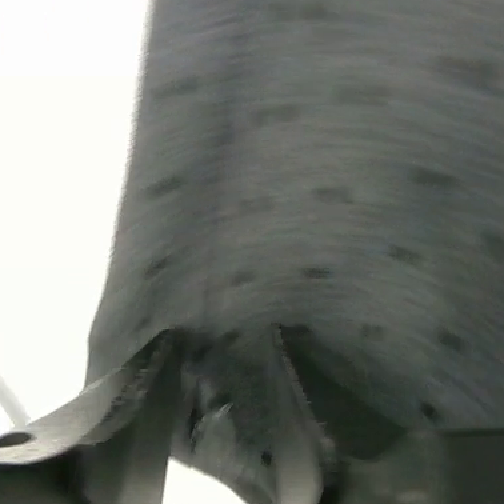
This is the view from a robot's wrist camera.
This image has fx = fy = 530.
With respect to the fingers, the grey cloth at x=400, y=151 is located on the right.
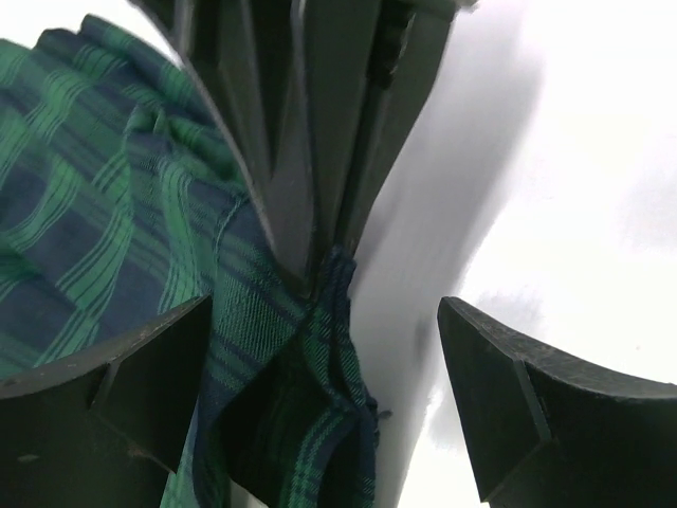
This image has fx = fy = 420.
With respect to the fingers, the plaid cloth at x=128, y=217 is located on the left.
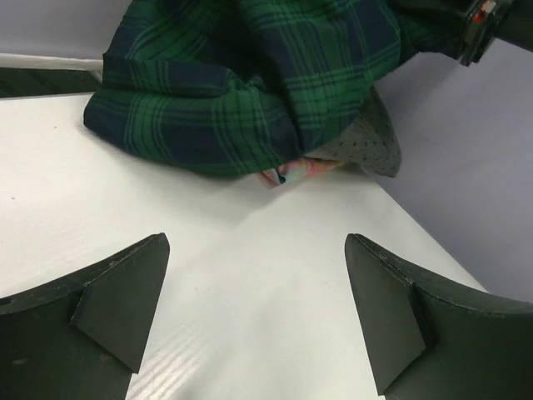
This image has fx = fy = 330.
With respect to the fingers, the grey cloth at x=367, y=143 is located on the right.
